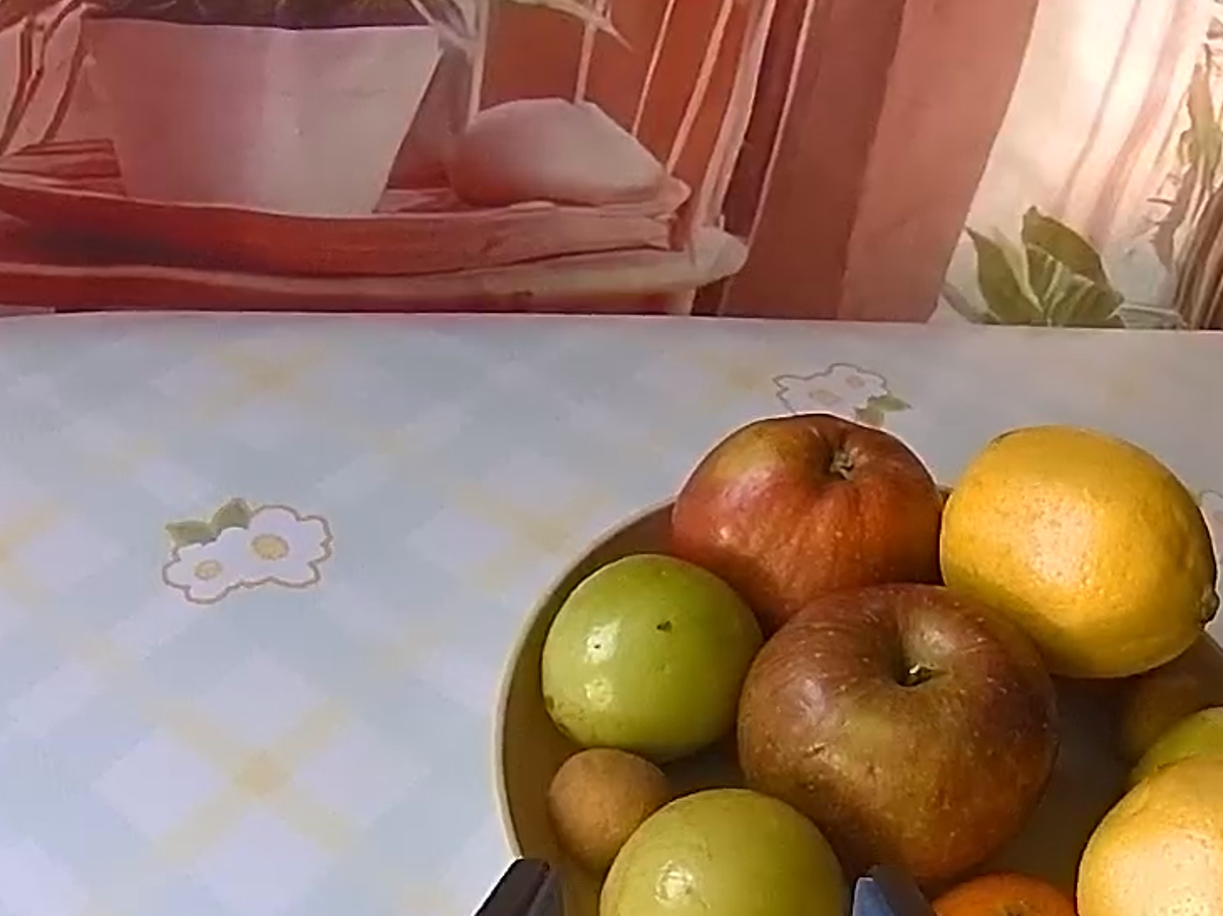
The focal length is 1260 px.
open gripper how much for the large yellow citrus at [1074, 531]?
approximately 6.4 centimetres
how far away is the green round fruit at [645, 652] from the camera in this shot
approximately 26.0 centimetres
